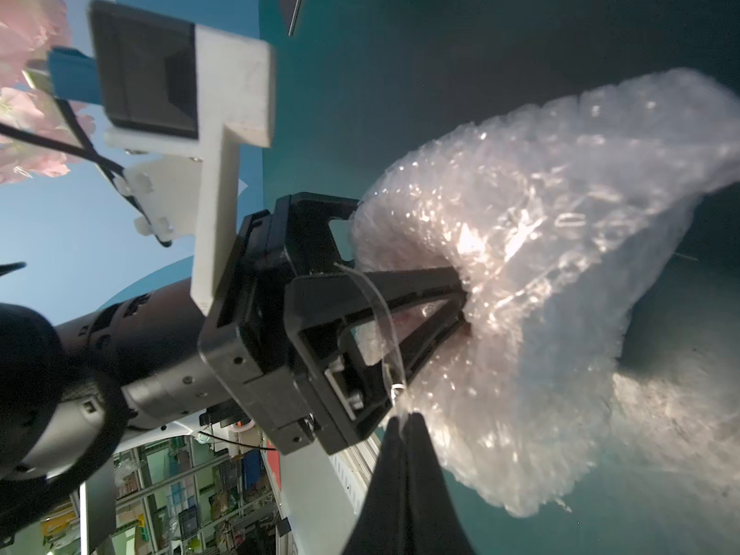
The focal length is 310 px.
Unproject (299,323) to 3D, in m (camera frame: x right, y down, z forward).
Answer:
(-0.022, 0.013, 0.100)

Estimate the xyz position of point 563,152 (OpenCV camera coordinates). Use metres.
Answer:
(0.049, -0.029, 0.074)

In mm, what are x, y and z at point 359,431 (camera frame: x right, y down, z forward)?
(-3, 55, 121)

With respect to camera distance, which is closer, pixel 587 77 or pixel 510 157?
pixel 510 157

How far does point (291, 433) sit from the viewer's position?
0.122m

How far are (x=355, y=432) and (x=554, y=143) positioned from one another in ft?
0.361

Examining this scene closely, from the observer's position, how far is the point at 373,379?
12.1cm

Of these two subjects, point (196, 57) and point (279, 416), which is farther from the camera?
point (279, 416)

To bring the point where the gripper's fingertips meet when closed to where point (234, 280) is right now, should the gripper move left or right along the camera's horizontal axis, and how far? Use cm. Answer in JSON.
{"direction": "left", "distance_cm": 6.2}

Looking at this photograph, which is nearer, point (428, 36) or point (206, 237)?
point (206, 237)

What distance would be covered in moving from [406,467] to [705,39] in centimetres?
16.6

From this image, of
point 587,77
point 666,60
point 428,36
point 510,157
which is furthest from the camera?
point 428,36

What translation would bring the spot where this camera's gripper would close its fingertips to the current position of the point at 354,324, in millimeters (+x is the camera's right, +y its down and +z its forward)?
(-13, -34, 11)

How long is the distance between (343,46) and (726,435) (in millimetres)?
362

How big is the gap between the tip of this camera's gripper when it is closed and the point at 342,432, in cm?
3.0

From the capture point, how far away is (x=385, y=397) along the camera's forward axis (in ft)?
0.406

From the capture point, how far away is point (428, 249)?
0.117 m

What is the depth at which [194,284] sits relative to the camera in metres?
0.119

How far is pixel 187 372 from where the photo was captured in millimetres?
134

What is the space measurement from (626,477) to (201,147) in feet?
0.712

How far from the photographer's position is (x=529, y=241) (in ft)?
0.271

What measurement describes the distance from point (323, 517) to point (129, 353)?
51.2 centimetres

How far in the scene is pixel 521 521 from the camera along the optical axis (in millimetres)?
189

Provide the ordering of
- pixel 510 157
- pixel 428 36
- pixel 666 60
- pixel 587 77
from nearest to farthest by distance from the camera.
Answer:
pixel 510 157 < pixel 666 60 < pixel 587 77 < pixel 428 36

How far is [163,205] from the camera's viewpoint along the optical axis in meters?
0.127

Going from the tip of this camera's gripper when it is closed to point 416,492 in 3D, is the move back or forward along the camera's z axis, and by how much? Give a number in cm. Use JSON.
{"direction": "back", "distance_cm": 2.9}

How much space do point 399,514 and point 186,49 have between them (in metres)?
0.127
